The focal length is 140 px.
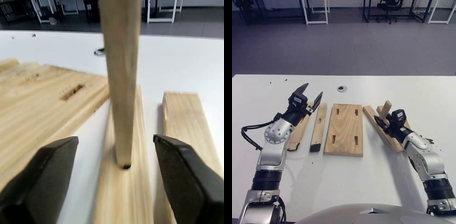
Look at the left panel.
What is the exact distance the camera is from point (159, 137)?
8.6 centimetres

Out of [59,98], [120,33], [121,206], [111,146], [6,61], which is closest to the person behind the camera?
[120,33]

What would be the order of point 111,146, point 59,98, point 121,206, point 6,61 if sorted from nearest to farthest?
point 121,206 < point 111,146 < point 59,98 < point 6,61

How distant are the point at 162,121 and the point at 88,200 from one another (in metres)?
0.109

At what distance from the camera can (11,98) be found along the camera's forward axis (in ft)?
0.690

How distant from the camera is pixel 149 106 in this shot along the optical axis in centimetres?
18.0

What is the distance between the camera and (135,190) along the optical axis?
0.094m

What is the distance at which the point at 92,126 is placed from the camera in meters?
0.165

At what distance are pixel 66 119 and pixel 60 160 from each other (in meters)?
0.094

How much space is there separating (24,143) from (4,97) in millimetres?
109

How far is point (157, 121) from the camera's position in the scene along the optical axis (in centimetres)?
16.1

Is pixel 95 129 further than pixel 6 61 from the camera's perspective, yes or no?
No

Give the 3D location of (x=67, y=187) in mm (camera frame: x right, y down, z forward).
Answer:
(-26, 44, 81)

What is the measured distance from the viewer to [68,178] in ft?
0.272

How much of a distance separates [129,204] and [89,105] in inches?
4.80

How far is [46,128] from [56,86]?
3.37 inches

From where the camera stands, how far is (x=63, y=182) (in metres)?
0.076

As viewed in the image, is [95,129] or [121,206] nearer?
[121,206]

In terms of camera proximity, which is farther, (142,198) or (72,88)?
(72,88)

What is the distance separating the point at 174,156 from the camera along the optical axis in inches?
2.61

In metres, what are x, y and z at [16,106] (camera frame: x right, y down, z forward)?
(-0.125, -0.007, 0.196)

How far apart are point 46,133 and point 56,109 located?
38 mm

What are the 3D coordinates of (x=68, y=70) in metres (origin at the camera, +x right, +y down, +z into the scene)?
(-0.076, -0.072, 0.258)
